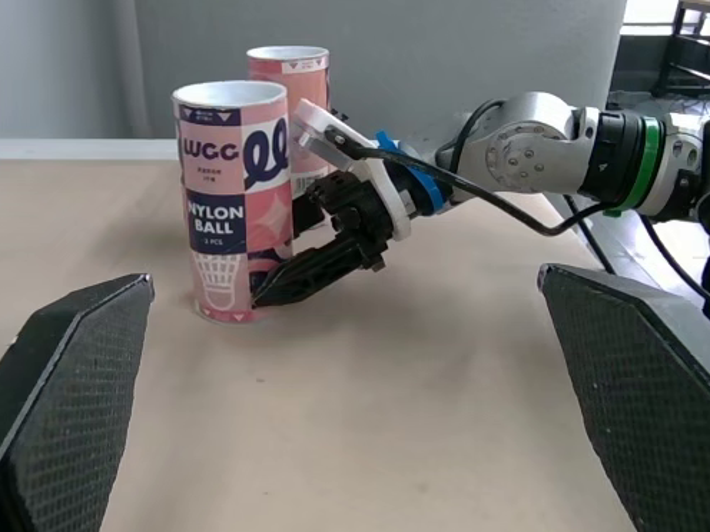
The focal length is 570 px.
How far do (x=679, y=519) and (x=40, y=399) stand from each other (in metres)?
0.075

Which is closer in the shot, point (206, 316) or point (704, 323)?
point (704, 323)

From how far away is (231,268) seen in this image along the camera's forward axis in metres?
0.351

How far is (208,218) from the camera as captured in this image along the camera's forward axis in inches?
13.16

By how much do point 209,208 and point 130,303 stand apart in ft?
0.820

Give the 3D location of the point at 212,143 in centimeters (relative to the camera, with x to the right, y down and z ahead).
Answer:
(-8.1, -7.0, 31.4)

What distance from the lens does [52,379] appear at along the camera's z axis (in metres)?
0.064

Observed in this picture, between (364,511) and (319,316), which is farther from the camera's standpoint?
(319,316)

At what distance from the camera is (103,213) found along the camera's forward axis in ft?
1.690

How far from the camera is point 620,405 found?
81 mm

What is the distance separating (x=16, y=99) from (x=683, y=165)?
0.909 meters

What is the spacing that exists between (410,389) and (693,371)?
258mm

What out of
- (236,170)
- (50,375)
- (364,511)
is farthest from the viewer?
(236,170)

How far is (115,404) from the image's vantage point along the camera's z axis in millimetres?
82

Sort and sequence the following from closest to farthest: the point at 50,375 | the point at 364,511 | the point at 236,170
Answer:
the point at 50,375 → the point at 364,511 → the point at 236,170

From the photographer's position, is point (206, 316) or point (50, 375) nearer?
point (50, 375)

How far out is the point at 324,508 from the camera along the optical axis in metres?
0.251

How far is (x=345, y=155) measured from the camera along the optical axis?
0.361m

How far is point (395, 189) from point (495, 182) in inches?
2.79

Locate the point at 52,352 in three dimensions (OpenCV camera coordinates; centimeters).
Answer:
(-3.7, 1.1, 6.7)

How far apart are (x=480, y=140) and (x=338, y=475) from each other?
0.228m

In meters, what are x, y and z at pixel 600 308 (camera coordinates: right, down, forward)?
(0.035, 0.006, 0.084)

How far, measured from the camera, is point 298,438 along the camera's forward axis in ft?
0.939
